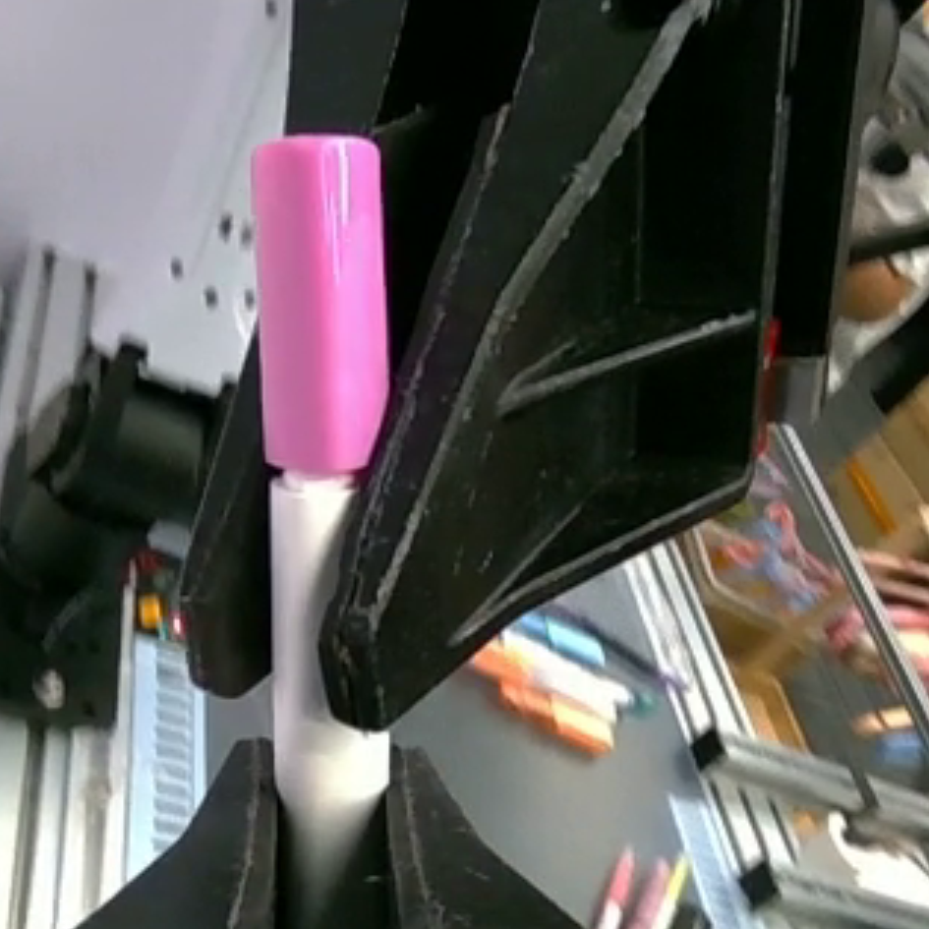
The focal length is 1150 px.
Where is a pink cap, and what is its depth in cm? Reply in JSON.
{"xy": [314, 181], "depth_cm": 10.0}
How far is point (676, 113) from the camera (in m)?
0.132
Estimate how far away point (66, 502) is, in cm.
52.4
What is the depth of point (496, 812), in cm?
66.2
